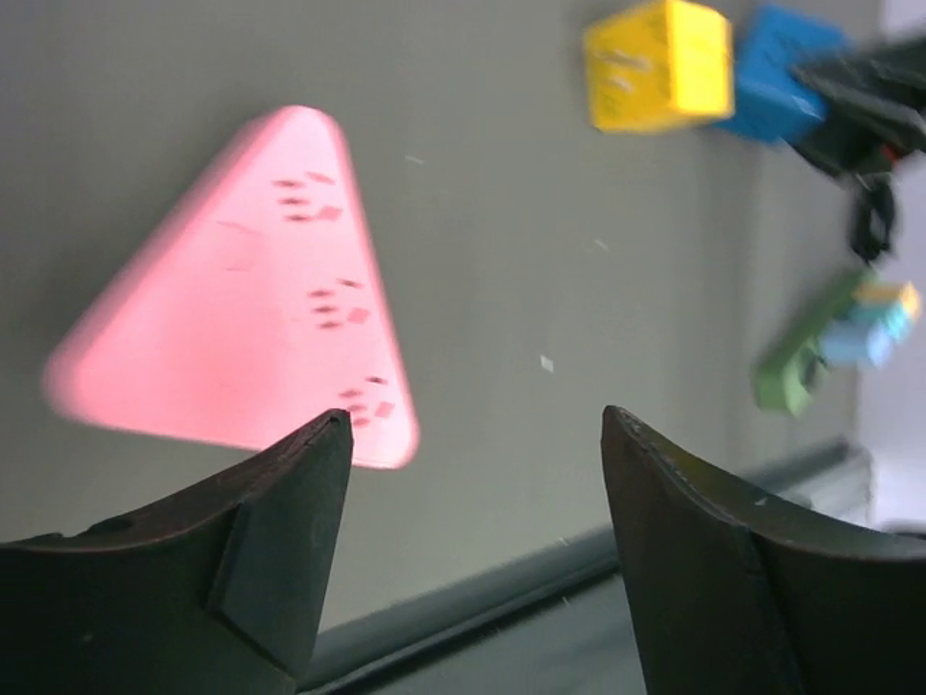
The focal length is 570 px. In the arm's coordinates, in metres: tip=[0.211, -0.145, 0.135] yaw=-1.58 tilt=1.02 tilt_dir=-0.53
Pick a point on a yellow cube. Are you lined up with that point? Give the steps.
Yellow cube: pixel (657, 58)
Going straight down, the gripper lands at: (333, 391)
Offset right in the picture ≈ 0.187 m
Offset up in the picture ≈ 0.174 m
Picture right, in the arm's axes = (cos(yaw), sin(yaw)) = (cos(-1.58), sin(-1.58)) = (-0.009, -1.000)
Picture up, in the arm's axes = (-sin(yaw), cos(yaw)) = (1.000, -0.009)
Move = offset right · picture right + offset up · picture up = 0.187 · (-0.009, -1.000) + 0.174 · (1.000, -0.009) = (0.172, -0.189) m
Goal = tip + move = (0.211, -0.145) + (0.172, -0.189) = (0.383, -0.334) m
Length of the move = √(0.172² + (-0.189)²) = 0.256 m
Lined up (within 0.02 m)? 0.256 ≥ 0.02, so no
